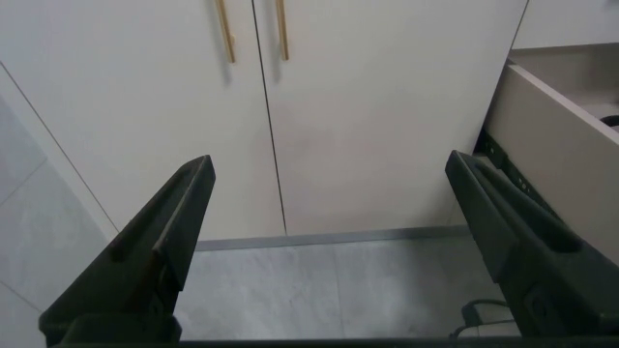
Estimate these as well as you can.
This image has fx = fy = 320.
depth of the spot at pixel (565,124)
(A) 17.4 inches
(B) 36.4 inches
A

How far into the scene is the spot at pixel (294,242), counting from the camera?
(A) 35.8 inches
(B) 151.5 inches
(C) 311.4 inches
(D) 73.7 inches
A

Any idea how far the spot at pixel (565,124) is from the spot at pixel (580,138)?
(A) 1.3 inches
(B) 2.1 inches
A

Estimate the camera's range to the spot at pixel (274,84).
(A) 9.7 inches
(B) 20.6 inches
B

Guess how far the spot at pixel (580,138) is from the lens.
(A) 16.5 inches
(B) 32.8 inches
A

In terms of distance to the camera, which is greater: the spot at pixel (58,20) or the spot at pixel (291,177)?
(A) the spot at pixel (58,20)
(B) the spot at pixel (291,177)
B

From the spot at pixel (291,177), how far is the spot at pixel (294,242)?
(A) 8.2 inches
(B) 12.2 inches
B

